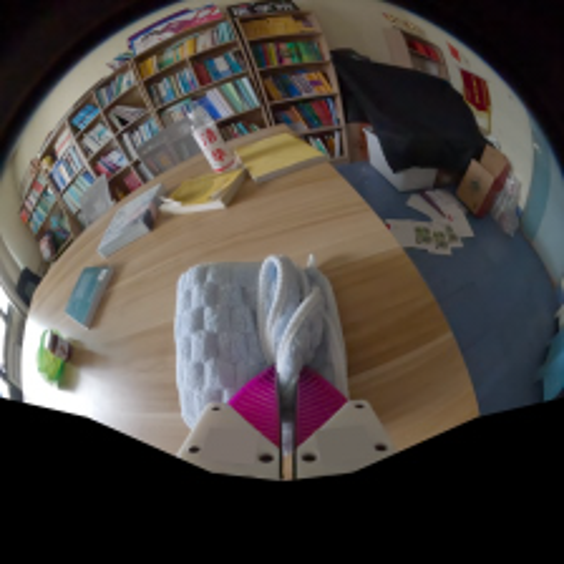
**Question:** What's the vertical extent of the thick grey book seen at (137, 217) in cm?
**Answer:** 4cm.

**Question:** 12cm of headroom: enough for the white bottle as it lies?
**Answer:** No.

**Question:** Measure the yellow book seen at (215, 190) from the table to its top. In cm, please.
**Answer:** 4cm.

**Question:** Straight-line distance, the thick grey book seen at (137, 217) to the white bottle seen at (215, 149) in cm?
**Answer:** 27cm.

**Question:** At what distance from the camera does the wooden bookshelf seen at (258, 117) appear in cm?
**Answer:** 145cm.

